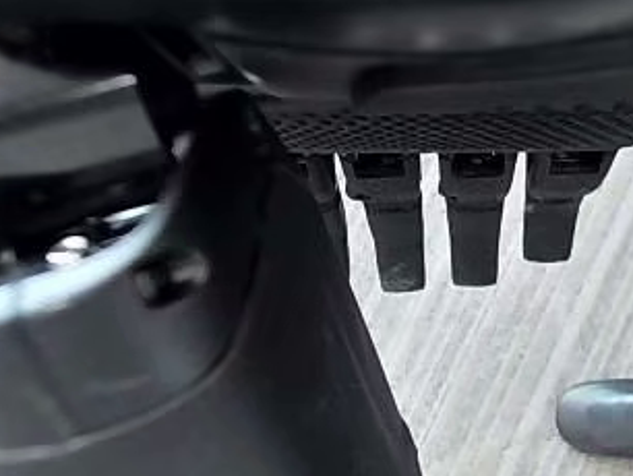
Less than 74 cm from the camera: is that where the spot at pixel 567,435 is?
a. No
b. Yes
b

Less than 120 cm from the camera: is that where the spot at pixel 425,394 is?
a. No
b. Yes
b

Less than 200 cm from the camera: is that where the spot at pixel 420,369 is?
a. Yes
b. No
a

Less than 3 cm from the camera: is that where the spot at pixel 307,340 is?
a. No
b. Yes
a

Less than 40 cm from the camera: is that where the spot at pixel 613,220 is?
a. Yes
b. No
b

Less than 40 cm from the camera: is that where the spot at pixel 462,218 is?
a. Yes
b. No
a

